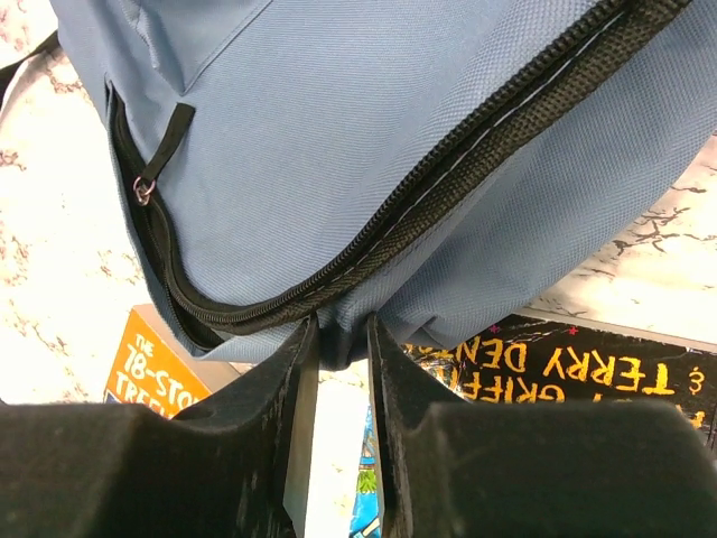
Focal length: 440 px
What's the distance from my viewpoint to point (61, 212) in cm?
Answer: Estimated at 35.9 cm.
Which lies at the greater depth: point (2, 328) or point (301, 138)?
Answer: Point (2, 328).
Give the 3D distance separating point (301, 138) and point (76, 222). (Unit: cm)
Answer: ~25.5 cm
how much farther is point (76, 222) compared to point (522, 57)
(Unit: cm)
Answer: Point (76, 222) sits 25.4 cm further back.
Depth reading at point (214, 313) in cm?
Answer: It's about 17.1 cm away.
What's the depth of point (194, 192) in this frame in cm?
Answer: Roughly 22.3 cm.
